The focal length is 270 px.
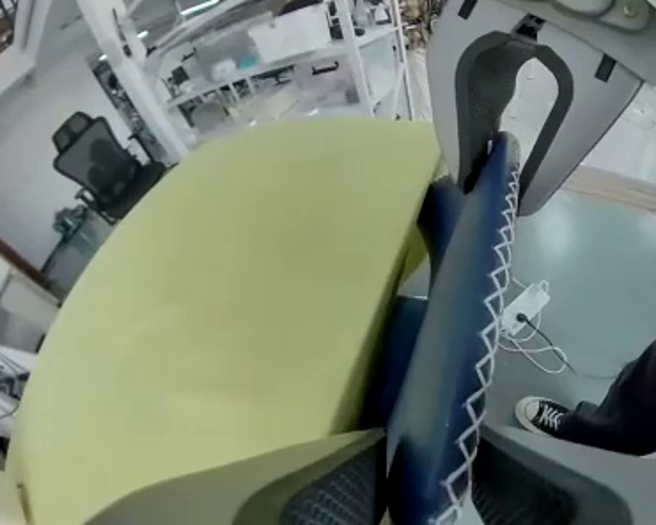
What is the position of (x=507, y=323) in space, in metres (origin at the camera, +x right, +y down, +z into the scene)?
(0.652, 0.222, 0.815)

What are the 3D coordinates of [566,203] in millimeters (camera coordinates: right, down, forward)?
(1220, -368, 1042)

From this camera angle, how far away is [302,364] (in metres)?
0.203

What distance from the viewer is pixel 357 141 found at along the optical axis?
0.405 metres

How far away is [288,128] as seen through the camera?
54.3cm

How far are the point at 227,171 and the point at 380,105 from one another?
155.8cm

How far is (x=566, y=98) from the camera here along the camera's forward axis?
85mm

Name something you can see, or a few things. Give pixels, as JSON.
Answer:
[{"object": "backrest", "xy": [460, 311]}]

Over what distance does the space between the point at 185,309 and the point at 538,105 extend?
11.424 feet

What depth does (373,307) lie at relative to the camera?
21.0cm

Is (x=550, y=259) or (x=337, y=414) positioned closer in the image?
(x=337, y=414)

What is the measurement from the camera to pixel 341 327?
0.210 meters

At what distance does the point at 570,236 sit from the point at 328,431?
1368 millimetres

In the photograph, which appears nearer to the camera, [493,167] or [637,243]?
[493,167]

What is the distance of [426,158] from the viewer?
31.6cm

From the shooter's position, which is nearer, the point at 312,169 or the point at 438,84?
the point at 438,84

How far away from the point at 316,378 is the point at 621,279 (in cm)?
132.0

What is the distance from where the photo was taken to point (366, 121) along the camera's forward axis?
1.466 feet
